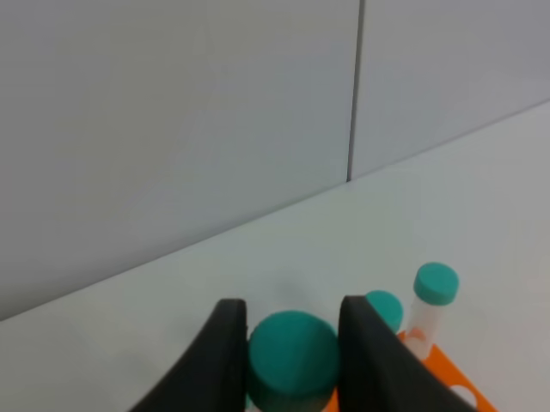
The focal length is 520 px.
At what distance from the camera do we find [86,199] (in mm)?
374

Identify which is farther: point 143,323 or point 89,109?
point 143,323

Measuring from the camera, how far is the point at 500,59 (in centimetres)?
52.6

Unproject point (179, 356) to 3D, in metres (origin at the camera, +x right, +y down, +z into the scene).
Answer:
(-0.070, 0.103, 0.364)

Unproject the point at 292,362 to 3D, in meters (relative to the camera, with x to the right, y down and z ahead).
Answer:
(0.003, 0.032, 0.107)

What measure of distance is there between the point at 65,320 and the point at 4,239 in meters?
0.074

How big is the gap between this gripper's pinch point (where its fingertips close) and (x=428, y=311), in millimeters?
161

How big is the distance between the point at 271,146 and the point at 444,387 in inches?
14.22

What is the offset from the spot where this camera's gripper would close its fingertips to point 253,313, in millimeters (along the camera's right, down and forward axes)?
(-23, 48, 267)

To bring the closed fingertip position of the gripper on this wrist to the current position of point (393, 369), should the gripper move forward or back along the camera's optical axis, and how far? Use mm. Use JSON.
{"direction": "back", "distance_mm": 35}

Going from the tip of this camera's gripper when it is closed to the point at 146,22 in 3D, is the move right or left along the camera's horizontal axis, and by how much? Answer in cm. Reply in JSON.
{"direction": "left", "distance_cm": 8.4}

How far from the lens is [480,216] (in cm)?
47.5

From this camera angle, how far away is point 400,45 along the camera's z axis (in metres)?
0.441

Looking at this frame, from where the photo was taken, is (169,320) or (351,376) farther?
(169,320)

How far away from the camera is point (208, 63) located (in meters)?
0.357

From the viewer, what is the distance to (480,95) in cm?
54.5

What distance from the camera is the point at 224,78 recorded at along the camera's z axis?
1.218 ft

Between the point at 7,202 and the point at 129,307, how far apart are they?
0.114 metres

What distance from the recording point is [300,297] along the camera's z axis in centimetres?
40.3

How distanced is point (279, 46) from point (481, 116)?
0.290 meters

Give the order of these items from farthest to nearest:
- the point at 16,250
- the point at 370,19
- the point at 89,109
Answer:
the point at 370,19
the point at 16,250
the point at 89,109

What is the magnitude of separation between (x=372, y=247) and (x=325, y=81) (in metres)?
0.145

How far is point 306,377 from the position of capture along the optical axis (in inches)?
4.14

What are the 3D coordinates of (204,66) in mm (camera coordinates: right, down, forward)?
(-51, -98, 357)

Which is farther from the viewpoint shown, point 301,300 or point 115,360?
point 301,300

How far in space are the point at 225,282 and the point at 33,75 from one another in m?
0.200

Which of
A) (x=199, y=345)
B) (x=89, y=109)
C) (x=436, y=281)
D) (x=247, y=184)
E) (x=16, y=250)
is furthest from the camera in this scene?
(x=247, y=184)
